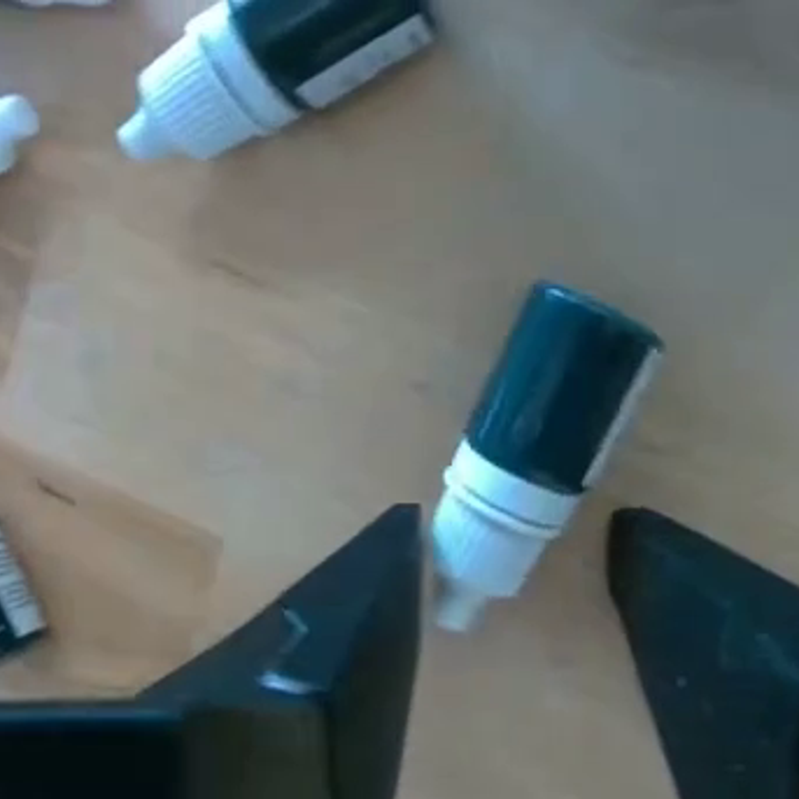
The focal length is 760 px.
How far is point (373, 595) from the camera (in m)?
0.075
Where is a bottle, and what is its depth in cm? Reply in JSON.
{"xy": [581, 357], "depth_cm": 9.4}
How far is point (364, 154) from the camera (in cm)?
10.8
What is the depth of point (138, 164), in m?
0.115
